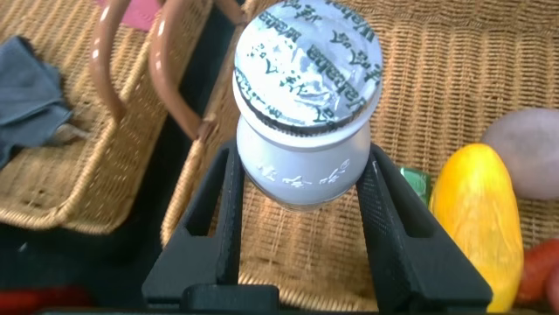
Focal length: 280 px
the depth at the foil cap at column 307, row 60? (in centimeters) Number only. 6
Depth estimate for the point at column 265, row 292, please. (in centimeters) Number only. 6
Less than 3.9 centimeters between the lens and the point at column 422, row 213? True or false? False.
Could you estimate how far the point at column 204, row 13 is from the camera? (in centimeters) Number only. 33
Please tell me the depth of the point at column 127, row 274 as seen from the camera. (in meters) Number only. 0.25
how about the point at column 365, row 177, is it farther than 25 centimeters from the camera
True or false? False.
